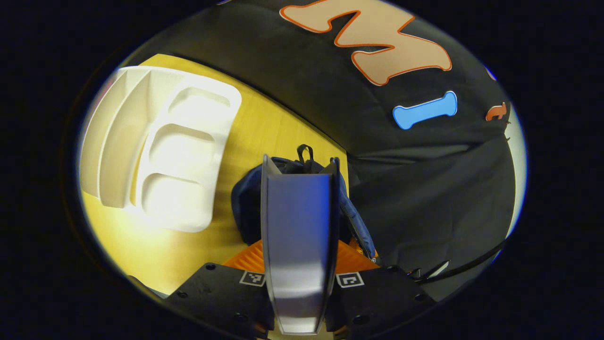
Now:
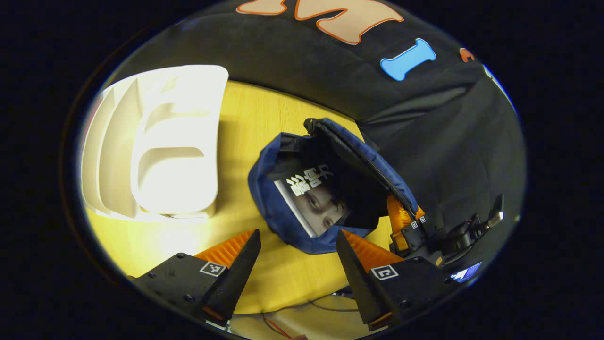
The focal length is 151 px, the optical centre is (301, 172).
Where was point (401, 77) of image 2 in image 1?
[407, 126]
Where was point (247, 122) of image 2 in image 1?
[246, 136]
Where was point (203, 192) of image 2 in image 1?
[198, 219]
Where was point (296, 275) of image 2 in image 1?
hidden
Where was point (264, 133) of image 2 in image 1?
[257, 151]
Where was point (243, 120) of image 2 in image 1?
[242, 133]
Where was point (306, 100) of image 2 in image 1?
[307, 123]
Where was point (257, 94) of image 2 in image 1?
[264, 107]
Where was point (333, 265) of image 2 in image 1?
hidden
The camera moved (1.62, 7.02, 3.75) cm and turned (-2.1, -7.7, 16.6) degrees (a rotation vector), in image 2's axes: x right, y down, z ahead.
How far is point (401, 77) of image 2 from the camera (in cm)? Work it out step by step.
In image 1: (407, 126)
Lens distortion: too large to triangulate
Estimated depth ≈ 35.8 cm
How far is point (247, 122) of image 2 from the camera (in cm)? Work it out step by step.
In image 1: (246, 136)
Lens distortion: too large to triangulate
Estimated depth ≈ 37.7 cm
